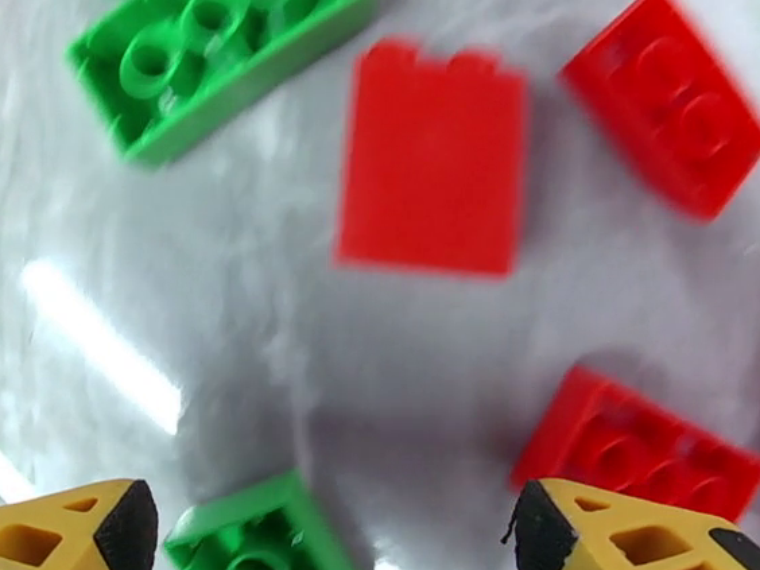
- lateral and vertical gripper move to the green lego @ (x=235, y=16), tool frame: left 0.8 in and up 2.9 in
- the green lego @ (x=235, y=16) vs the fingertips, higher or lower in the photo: higher
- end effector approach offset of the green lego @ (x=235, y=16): 2.4 in
